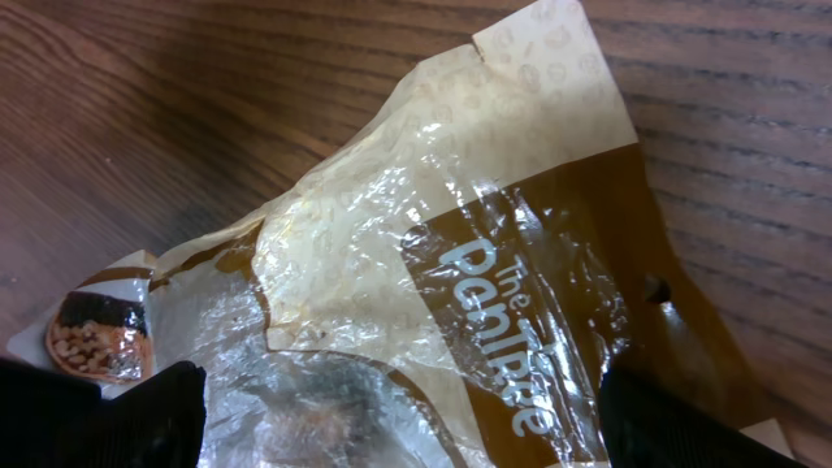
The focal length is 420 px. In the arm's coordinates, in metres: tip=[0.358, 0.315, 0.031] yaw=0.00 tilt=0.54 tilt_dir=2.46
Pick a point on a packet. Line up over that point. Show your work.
Packet: at (408, 313)
Where the gripper would land: (450, 349)
Offset right in the picture: about -0.012 m
Offset up in the picture: about 0.009 m
Picture right, in the arm's axes = (cos(yaw), sin(yaw)) = (cos(0.00), sin(0.00)) = (1.000, 0.000)
Picture up, in the arm's axes = (-sin(yaw), cos(yaw)) = (0.000, 1.000)
Move = offset right * picture right + offset up * picture up = -0.012 * (1.000, 0.000) + 0.009 * (0.000, 1.000) = (-0.012, 0.009) m
Target = tip + move = (0.358, 0.315) + (-0.012, 0.009) = (0.346, 0.324) m
Length of the move = sqrt((-0.012)^2 + 0.009^2) = 0.015 m
Lined up already (within 0.02 m)? 0.015 < 0.02, so yes
